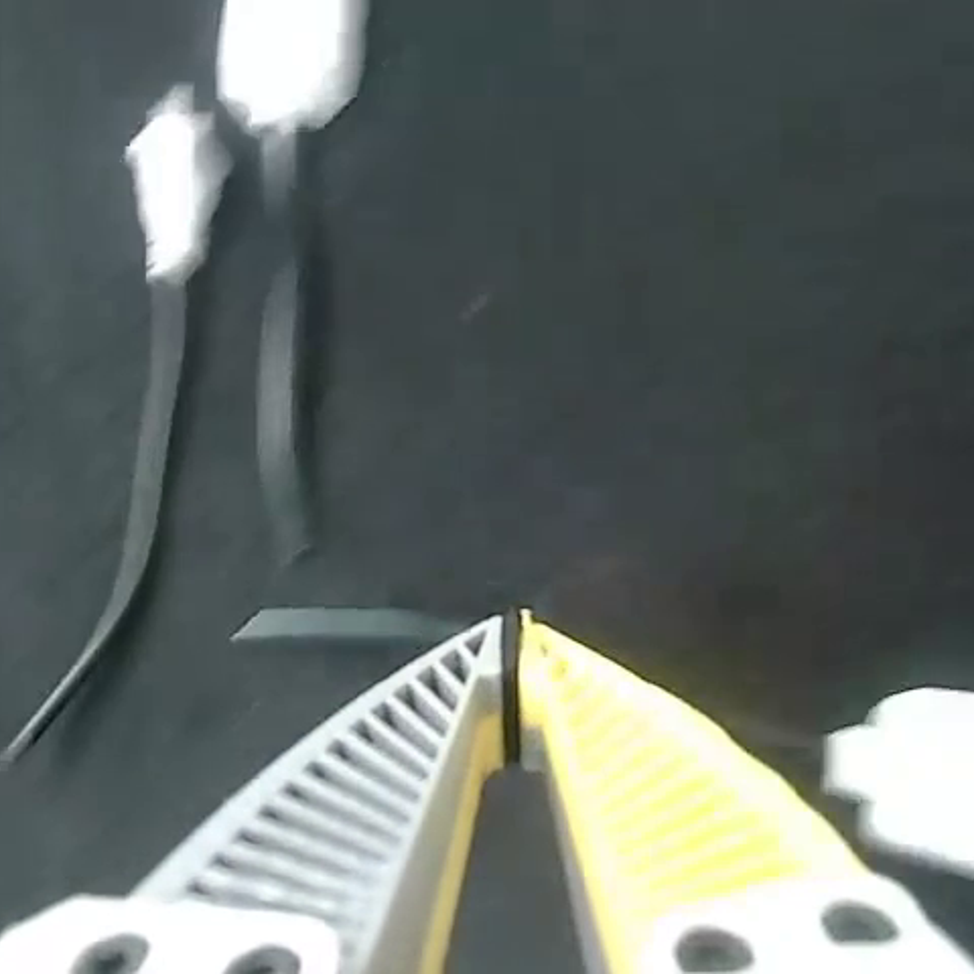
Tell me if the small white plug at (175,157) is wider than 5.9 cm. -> nope
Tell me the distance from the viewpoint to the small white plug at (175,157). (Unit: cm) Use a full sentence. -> From where the picture was taken, the small white plug at (175,157) is about 25.4 cm away.
